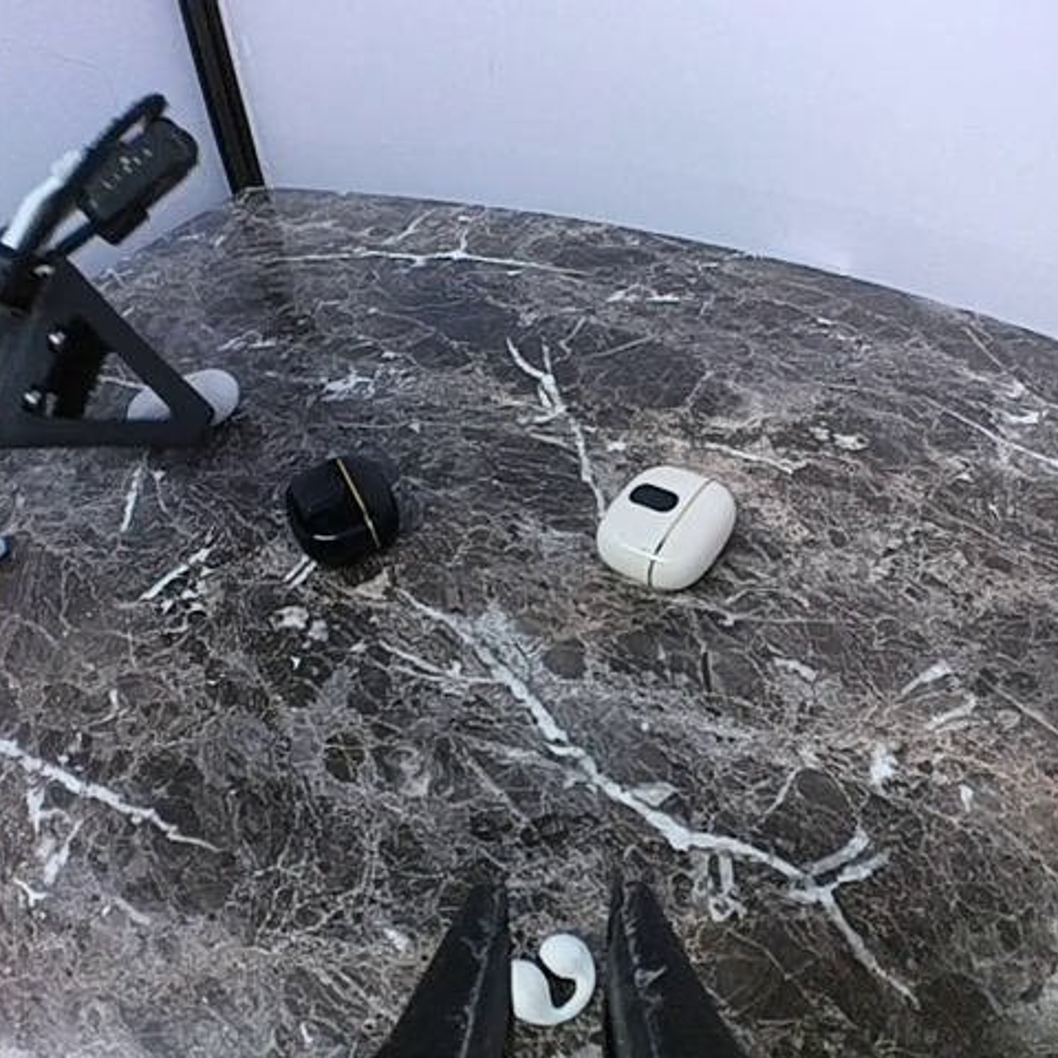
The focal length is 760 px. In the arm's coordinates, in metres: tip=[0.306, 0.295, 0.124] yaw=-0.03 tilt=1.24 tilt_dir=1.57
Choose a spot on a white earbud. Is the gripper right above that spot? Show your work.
White earbud: pixel (563, 953)
Where the gripper would land: (587, 1028)
Offset right in the image ≈ -0.007 m
Offset up in the image ≈ 0.021 m
Image right, in the arm's axes = (cos(yaw), sin(yaw)) = (cos(-0.03), sin(-0.03)) = (1.000, -0.030)
Image up, in the arm's axes = (-sin(yaw), cos(yaw)) = (0.030, 1.000)
Move = offset right × image right + offset up × image up = -0.007 × (1.000, -0.030) + 0.021 × (0.030, 1.000) = (-0.006, 0.021) m
Goal = tip + move = (0.306, 0.295) + (-0.006, 0.021) = (0.300, 0.316) m
Length of the move = √((-0.006)² + 0.021²) = 0.022 m
Lined up (within 0.02 m)? 0.022 ≥ 0.02, so no
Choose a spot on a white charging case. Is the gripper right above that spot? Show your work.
White charging case: pixel (666, 527)
Where the gripper would land: (587, 1028)
Offset right in the image ≈ 0.033 m
Offset up in the image ≈ 0.164 m
Image right, in the arm's axes = (cos(yaw), sin(yaw)) = (cos(-0.03), sin(-0.03)) = (1.000, -0.030)
Image up, in the arm's axes = (-sin(yaw), cos(yaw)) = (0.030, 1.000)
Move = offset right × image right + offset up × image up = 0.033 × (1.000, -0.030) + 0.164 × (0.030, 1.000) = (0.038, 0.163) m
Goal = tip + move = (0.306, 0.295) + (0.038, 0.163) = (0.344, 0.458) m
Length of the move = √(0.038² + 0.163²) = 0.167 m
Lined up (within 0.02 m)? 0.167 ≥ 0.02, so no
